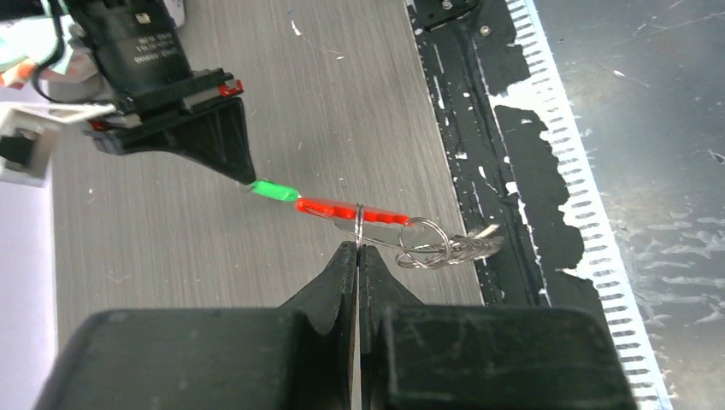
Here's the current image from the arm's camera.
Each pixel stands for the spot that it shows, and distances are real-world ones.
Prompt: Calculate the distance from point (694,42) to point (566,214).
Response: about 189 millimeters

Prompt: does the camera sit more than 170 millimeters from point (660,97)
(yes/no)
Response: yes

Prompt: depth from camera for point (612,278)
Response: about 334 millimeters

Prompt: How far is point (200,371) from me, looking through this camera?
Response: about 31 millimeters

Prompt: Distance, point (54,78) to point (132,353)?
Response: about 786 millimeters

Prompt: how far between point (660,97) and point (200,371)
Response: about 434 millimeters

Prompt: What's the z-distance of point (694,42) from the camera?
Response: about 330 millimeters

